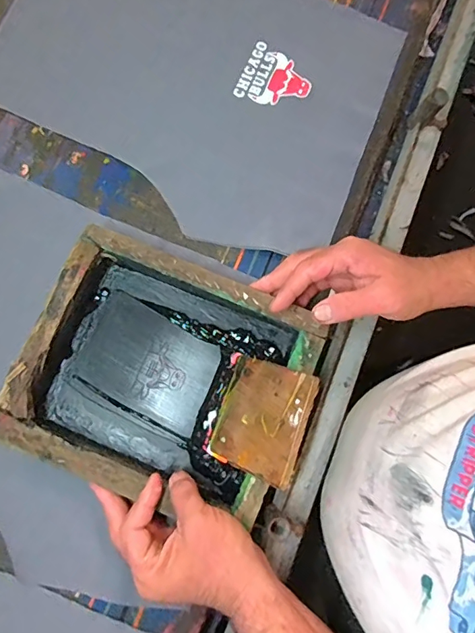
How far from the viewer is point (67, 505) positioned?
48.0cm

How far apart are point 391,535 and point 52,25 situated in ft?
2.133

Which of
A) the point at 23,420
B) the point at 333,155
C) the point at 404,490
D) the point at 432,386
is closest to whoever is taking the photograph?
the point at 404,490

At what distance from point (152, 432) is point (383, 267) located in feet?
0.921

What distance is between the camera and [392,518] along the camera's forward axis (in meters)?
0.346

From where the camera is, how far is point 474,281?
0.401 m

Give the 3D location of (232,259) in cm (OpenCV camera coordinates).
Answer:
(-0.5, -6.4, 51.5)

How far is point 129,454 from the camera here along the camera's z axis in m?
0.475

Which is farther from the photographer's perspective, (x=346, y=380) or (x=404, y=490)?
(x=346, y=380)

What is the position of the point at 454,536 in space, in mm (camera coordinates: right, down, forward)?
(142, 144, 309)

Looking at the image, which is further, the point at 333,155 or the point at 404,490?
the point at 333,155

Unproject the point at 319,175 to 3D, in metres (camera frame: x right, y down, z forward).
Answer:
(0.096, -0.165, 0.532)

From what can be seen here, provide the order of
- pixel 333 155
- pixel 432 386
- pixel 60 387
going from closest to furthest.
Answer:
pixel 432 386
pixel 60 387
pixel 333 155

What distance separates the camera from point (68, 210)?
1.711 feet

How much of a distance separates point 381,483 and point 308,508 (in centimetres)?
14.7

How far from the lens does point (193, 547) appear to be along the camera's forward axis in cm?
38.5

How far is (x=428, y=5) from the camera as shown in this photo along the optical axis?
581 mm

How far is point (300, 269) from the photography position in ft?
1.376

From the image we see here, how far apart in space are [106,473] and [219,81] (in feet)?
1.505

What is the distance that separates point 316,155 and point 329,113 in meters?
0.055

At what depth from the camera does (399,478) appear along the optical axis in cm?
35.3

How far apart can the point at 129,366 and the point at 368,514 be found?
10.58 inches

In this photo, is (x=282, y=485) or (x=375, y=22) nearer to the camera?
(x=282, y=485)
